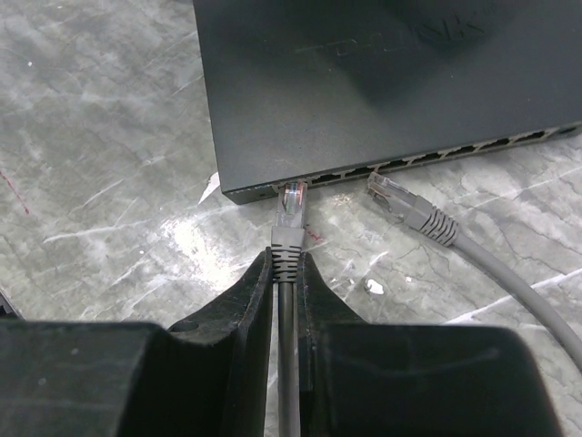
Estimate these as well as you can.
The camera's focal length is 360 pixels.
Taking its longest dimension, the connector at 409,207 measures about 4.5cm.
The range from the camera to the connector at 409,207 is 14.9cm.
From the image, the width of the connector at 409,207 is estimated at 1.3cm.
